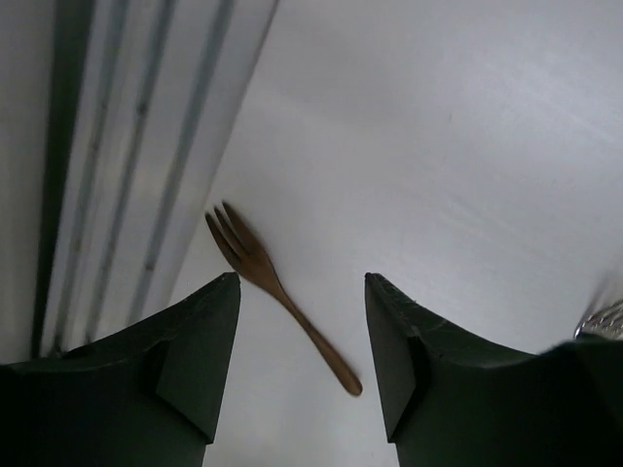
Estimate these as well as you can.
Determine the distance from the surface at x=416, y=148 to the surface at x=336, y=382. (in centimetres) 17.8 cm.
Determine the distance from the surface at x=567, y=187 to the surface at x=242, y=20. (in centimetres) 20.2 cm.
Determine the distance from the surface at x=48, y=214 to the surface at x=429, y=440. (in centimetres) 32.3 cm.
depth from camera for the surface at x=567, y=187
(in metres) 0.212 m.
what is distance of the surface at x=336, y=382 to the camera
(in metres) 0.283 m.
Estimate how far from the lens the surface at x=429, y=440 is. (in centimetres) 7.0 cm.
